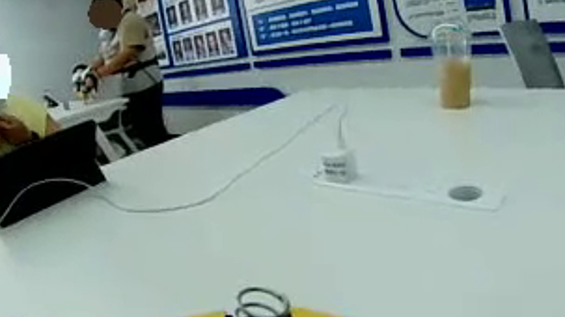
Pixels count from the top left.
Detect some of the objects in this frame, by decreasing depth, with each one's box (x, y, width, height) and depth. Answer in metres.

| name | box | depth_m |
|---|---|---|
| office chair | [97, 110, 41, 47] | 2.338 |
| gray laptop | [500, 21, 65, 69] | 0.953 |
| white power adapter | [319, 112, 39, 73] | 0.495 |

